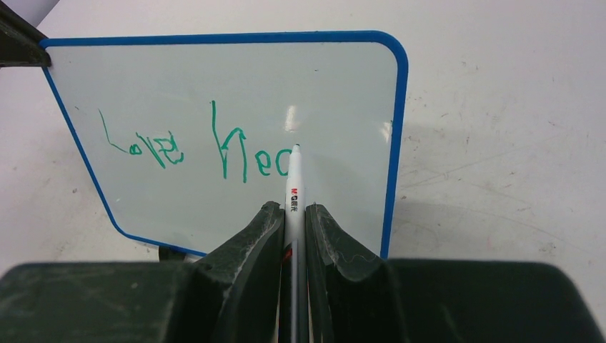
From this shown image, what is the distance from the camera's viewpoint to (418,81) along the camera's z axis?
38.6 cm

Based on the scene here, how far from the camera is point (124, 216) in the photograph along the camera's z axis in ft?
1.094

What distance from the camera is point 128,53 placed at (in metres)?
0.228

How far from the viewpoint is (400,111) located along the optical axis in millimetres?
184

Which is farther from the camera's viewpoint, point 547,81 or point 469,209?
point 547,81

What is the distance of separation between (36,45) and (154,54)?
4.53 inches

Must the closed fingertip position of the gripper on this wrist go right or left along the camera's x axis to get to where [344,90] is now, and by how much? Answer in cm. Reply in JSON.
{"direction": "right", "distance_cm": 2.9}

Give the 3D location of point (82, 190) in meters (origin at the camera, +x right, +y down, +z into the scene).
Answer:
(-0.303, 0.027, 0.426)

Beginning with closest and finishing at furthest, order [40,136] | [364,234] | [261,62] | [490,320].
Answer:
[490,320]
[261,62]
[364,234]
[40,136]

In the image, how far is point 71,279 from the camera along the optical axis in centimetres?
3.1

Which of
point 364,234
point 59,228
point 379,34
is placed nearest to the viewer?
point 379,34

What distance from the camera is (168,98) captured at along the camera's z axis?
0.237m

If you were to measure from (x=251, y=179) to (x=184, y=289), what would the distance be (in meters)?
0.221

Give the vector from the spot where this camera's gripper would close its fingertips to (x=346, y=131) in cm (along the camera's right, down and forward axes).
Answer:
(3.3, -4.4, 5.3)

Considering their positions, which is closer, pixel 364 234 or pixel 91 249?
pixel 364 234

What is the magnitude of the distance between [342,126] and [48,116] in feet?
1.806

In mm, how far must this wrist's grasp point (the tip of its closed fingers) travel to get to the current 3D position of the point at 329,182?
82

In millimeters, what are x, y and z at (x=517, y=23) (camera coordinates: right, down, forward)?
(279, -190, 394)

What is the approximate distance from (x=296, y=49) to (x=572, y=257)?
296 mm

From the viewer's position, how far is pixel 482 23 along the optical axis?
0.405m

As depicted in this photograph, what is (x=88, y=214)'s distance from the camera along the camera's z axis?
1.328 feet

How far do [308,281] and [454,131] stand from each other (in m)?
0.302

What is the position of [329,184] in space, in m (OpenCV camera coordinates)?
(0.021, 0.010, 0.228)

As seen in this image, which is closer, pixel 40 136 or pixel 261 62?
pixel 261 62

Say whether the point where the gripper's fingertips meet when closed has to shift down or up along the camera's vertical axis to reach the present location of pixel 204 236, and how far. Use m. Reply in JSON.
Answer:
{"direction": "down", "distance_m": 0.047}

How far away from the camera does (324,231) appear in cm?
10.1

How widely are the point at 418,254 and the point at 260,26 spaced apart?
0.409 m
